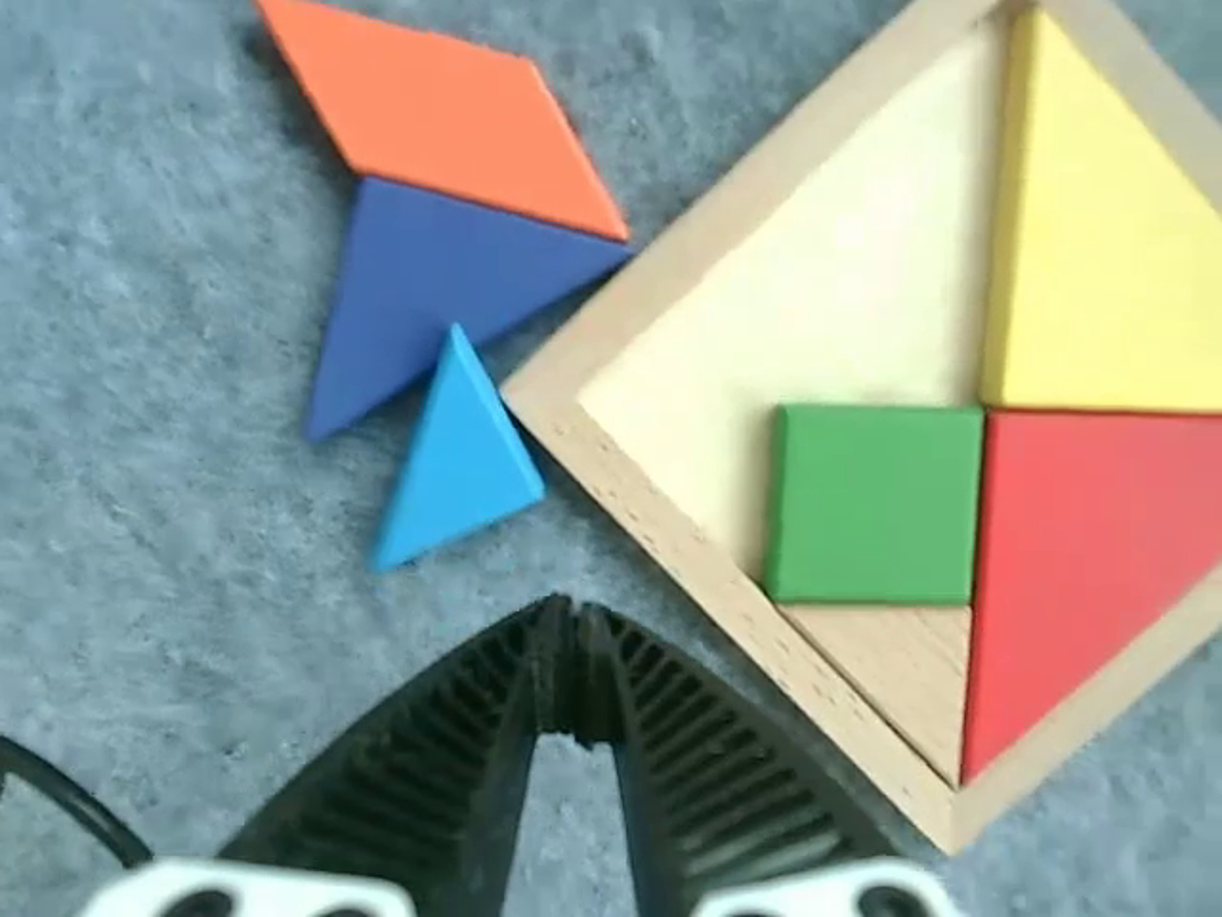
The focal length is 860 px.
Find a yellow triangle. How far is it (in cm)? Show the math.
Pixel: (1108, 230)
Opposite edges: (1100, 409), (1112, 86)
Size in pixels = √((1112 − 1100)² + (409 − 86)²) = 323 px
True size ≈ 5.4 cm
Depth = focal length × true size ÷ size in pixels = 860 × 5.4 ÷ 323 = 14.4 cm
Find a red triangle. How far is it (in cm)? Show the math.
Pixel: (1089, 575)
Opposite edges: (977, 591), (1171, 605)
Size in pixels = √((1171 − 977)² + (605 − 591)²) = 195 px
True size ≈ 3.5 cm
Depth = focal length × true size ÷ size in pixels = 860 × 3.5 ÷ 195 = 15.4 cm
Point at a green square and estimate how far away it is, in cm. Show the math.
Pixel: (877, 501)
Opposite edges: (771, 503), (979, 506)
Size in pixels = √((979 − 771)² + (506 − 503)²) = 208 px
True size ≈ 3.6 cm
Depth = focal length × true size ÷ size in pixels = 860 × 3.6 ÷ 208 = 14.9 cm
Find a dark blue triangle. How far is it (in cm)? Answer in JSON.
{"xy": [430, 287], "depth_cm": 14.7}
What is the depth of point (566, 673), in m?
0.12
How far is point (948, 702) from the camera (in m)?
0.15
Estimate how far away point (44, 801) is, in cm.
16.0
